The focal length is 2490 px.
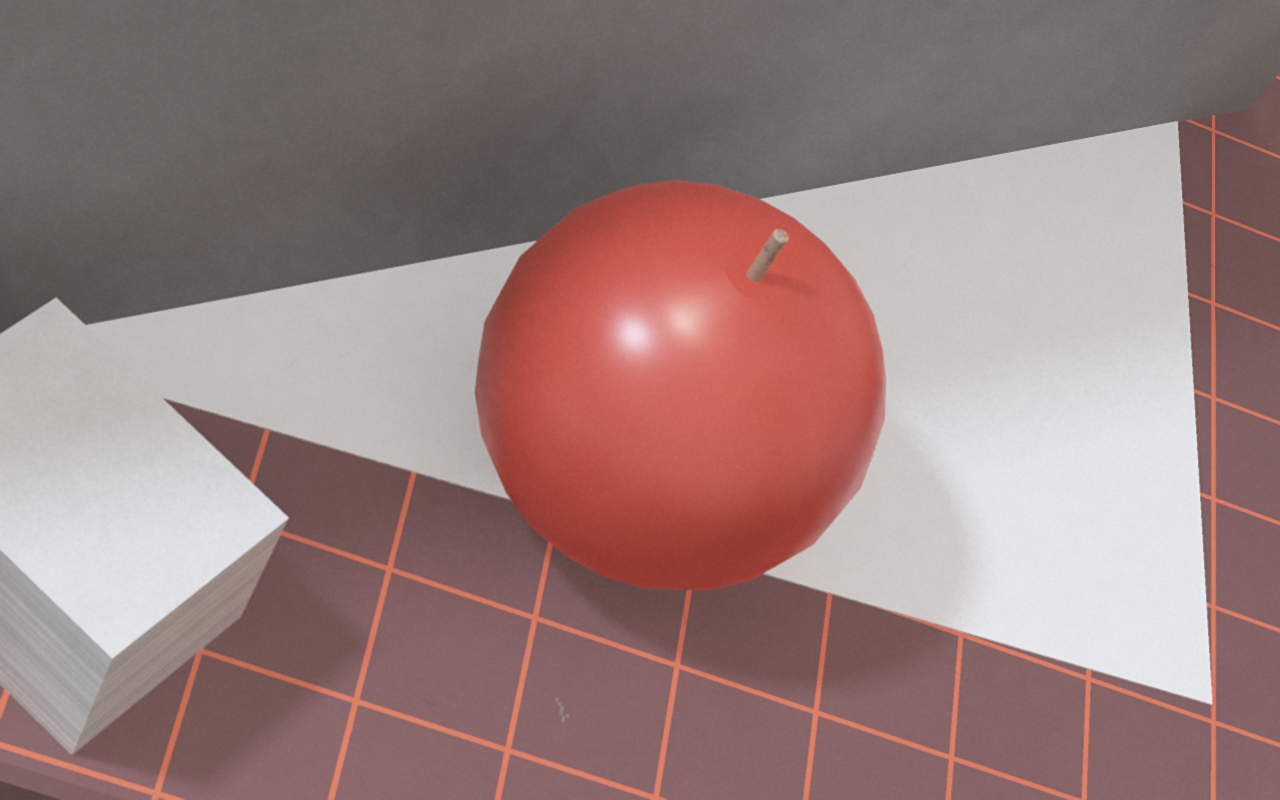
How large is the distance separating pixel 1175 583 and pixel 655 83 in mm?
137

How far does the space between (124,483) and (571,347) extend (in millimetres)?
70

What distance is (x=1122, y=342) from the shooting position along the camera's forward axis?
1.625 feet

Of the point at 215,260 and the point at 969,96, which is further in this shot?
the point at 969,96

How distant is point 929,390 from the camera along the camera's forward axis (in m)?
0.469

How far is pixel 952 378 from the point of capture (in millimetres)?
473

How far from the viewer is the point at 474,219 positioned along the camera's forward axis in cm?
43.7

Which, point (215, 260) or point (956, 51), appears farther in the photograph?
point (956, 51)

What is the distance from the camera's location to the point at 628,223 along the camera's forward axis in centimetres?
38.7

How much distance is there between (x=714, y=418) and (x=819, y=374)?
0.063 feet

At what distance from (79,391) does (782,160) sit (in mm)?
159

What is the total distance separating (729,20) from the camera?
0.419 metres

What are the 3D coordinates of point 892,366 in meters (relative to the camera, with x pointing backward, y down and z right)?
(-0.469, -0.006, 0.048)

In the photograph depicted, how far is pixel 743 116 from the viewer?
1.475 ft

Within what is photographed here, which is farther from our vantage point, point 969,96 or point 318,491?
point 969,96

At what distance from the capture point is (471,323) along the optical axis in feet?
1.436

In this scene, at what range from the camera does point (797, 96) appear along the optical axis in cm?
45.2

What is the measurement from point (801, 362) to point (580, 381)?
0.034m

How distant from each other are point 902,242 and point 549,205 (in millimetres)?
81

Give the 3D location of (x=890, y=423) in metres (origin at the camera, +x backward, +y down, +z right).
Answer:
(-0.461, 0.004, 0.046)

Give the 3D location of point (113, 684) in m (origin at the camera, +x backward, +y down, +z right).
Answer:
(-0.354, 0.041, -0.075)
